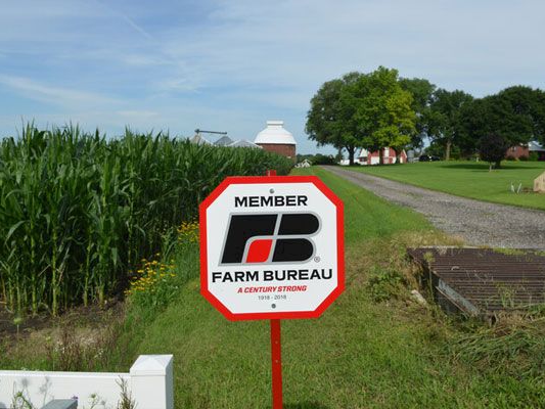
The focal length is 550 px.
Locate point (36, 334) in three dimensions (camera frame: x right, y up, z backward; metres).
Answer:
(-2.31, -1.28, -5.57)

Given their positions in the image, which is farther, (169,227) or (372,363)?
(169,227)

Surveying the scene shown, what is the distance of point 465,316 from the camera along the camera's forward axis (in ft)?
14.7

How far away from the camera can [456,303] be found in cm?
482

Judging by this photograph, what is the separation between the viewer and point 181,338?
16.7 feet

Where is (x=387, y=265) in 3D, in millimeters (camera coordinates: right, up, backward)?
(1551, -824, -7406)

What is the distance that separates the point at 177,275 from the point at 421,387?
13.8 ft

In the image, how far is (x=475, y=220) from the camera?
44.8 feet

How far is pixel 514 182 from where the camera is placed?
32.0 meters

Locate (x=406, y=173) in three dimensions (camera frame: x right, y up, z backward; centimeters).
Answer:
(1312, 305, -5344)

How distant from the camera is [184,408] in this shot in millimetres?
3640

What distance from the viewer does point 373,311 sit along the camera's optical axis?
5.58 meters

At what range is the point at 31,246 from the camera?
5.95 meters

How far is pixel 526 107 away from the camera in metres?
68.3

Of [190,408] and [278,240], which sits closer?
[278,240]

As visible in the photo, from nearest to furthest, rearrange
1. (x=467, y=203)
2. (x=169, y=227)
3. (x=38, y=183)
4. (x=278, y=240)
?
(x=278, y=240) < (x=38, y=183) < (x=169, y=227) < (x=467, y=203)

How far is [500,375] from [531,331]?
485 mm

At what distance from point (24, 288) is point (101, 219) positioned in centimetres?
110

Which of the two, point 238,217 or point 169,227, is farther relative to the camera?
point 169,227

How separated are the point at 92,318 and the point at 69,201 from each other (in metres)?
1.28

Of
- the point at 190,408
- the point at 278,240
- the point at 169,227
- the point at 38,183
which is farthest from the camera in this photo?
the point at 169,227

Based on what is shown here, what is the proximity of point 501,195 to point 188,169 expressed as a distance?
15707 mm

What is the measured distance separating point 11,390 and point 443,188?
26938mm
